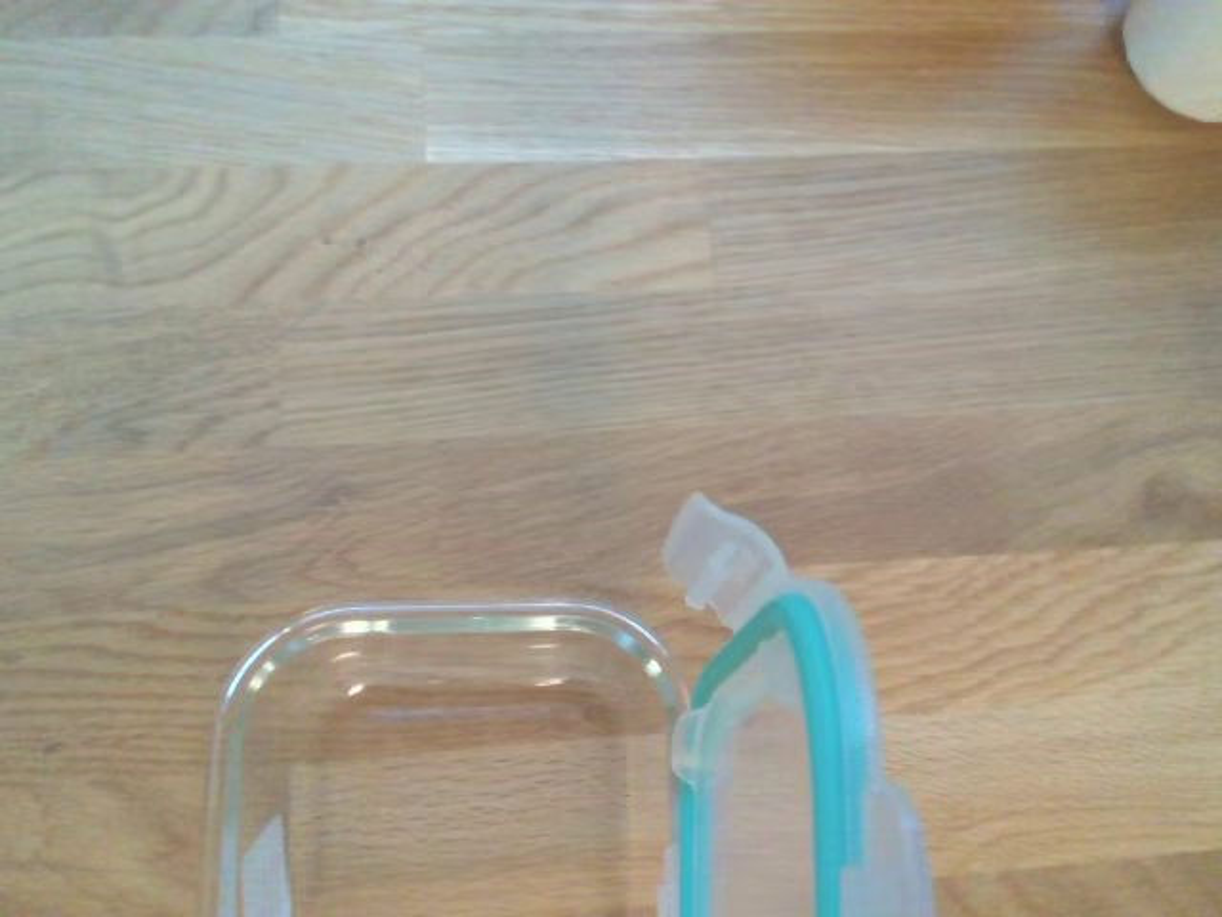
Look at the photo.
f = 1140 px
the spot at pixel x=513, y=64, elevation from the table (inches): 0.0
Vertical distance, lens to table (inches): 14.8
